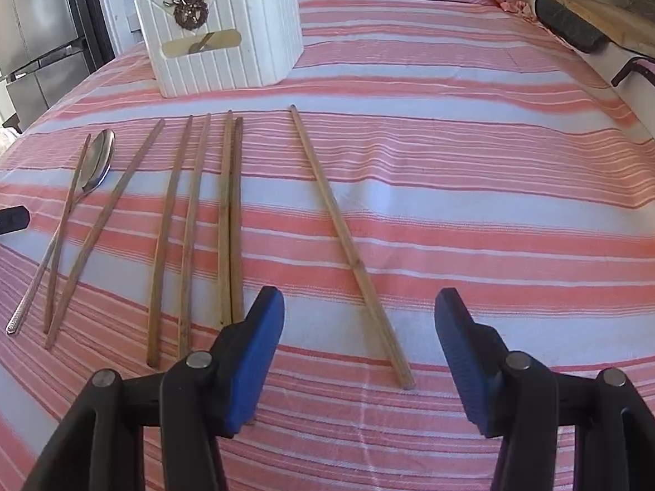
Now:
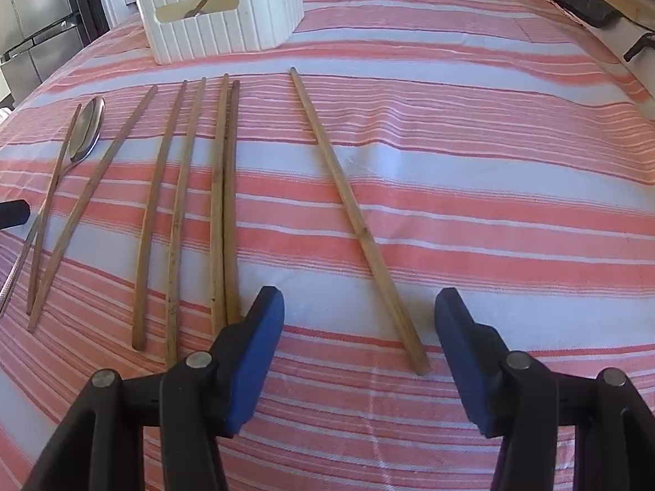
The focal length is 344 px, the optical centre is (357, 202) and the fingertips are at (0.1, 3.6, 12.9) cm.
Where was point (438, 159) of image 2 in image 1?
[427, 193]
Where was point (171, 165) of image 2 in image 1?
[181, 198]
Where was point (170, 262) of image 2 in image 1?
[182, 289]
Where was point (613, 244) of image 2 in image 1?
[592, 268]
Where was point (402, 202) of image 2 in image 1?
[392, 235]
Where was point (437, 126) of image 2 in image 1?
[426, 161]
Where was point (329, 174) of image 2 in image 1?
[326, 209]
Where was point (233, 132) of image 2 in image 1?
[237, 168]
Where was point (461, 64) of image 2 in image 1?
[451, 98]
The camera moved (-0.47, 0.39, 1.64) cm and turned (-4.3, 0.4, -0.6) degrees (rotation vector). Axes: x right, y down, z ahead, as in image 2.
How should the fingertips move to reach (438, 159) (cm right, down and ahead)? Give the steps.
Match in image 1: (427, 193)
Lens distortion: too large to triangulate
Depth by eye ≈ 18.3 cm
Right of the camera ≈ 4.5 cm
Down from the camera ≈ -2.3 cm
From the fingertips = (right, down, depth) - fingertips = (4.5, -2.3, 18.3) - (0.1, 3.6, 12.9) = (4.4, -5.9, 5.4) cm
Would closing now pinch that exact spot? no
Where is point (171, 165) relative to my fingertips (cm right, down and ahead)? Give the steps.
Match in image 1: (181, 198)
Lens distortion: too large to triangulate
Depth by eye ≈ 19.0 cm
Right of the camera ≈ -11.5 cm
Down from the camera ≈ -2.3 cm
From the fingertips = (right, down, depth) - fingertips = (-11.5, -2.3, 19.0) - (0.1, 3.6, 12.9) = (-11.6, -5.9, 6.1) cm
Would closing now pinch that exact spot? no
